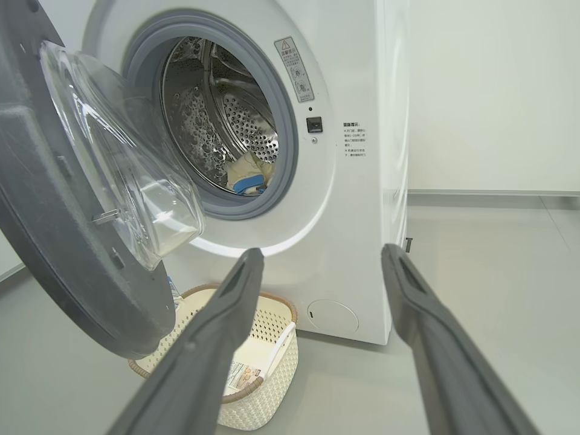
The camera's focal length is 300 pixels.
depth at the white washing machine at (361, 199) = 0.428 m
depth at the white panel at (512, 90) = 0.792 m
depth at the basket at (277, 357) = 0.488 m
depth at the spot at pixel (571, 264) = 0.692 m
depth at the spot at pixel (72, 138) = 0.238 m
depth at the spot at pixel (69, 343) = 0.827 m
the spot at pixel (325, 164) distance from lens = 0.438 m
